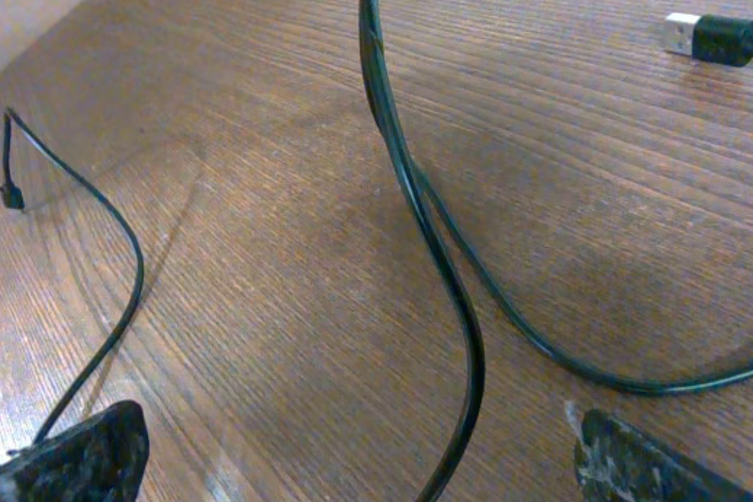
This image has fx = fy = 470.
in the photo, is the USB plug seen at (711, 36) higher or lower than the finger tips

higher

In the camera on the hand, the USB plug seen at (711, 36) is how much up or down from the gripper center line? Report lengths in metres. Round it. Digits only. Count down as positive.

-0.07

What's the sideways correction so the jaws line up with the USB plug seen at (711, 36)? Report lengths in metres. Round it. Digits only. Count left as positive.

-0.12

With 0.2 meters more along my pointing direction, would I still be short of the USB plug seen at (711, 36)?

no

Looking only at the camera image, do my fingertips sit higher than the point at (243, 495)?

yes

